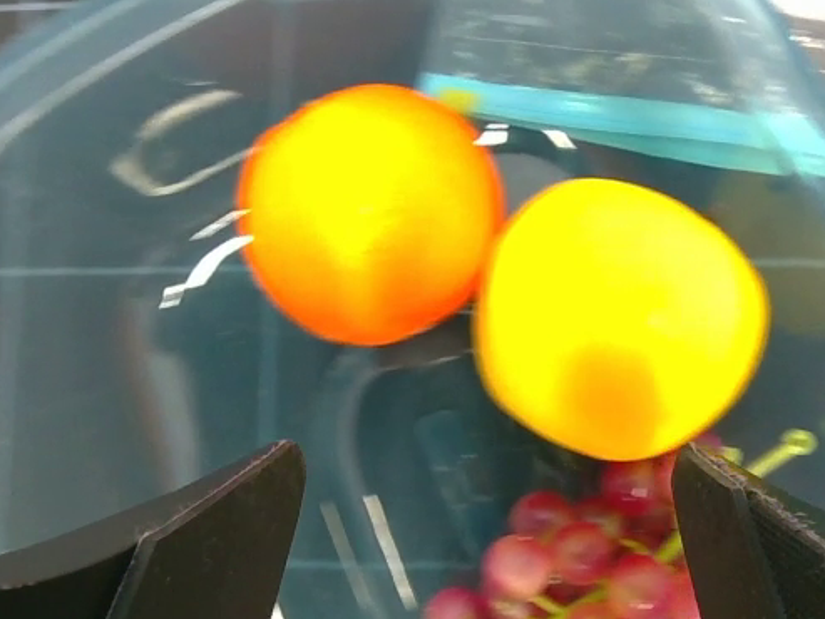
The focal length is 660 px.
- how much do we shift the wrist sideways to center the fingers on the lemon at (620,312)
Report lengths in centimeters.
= right: 3.3
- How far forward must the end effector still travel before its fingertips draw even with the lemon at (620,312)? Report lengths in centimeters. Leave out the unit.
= 3.6
